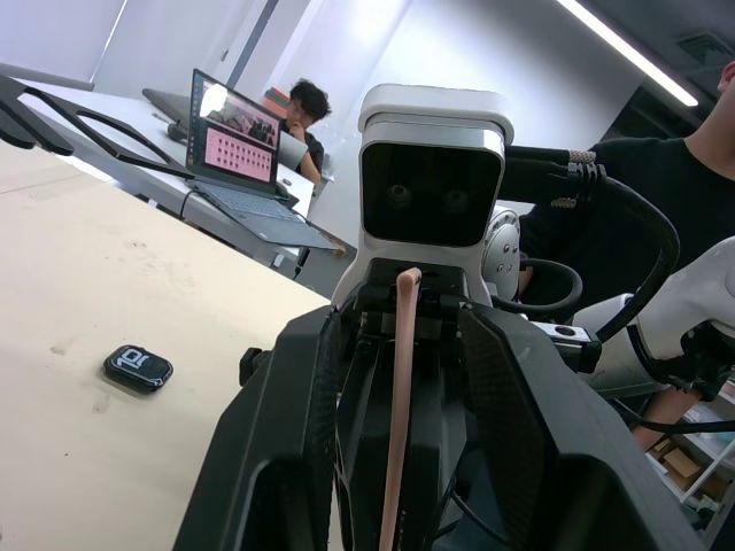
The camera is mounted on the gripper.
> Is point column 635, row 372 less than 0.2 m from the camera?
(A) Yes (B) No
B
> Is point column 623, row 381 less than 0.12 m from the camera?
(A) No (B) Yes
A
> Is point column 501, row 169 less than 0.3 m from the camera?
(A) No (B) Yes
B
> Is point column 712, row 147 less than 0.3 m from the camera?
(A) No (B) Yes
A
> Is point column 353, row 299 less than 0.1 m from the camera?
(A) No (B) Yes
A
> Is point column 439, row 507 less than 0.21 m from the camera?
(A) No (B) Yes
B
